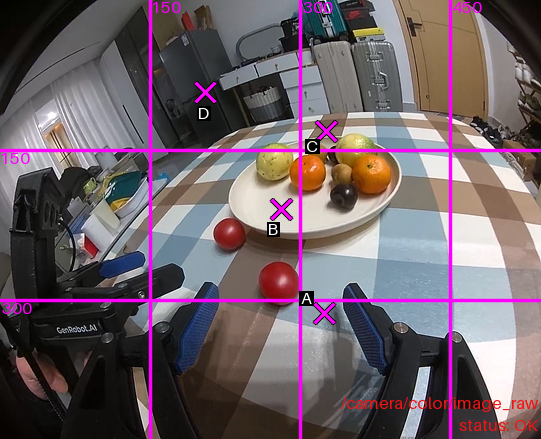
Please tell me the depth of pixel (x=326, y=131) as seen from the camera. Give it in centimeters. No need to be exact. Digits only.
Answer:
38
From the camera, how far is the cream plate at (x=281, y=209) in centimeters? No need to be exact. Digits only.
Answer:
23
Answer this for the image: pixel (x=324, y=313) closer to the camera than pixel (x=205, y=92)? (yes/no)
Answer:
Yes.
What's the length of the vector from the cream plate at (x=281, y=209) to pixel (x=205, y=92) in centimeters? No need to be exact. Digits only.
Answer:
221
